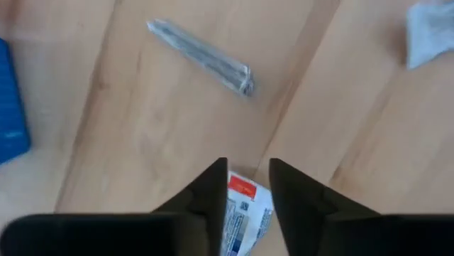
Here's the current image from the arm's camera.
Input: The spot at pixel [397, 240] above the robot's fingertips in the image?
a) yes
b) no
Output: b)
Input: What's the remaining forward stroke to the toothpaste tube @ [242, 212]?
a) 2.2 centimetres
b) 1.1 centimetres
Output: a)
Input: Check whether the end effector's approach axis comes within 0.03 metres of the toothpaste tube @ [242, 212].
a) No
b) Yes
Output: a)
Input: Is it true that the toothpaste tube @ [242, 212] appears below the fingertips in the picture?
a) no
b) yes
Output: b)
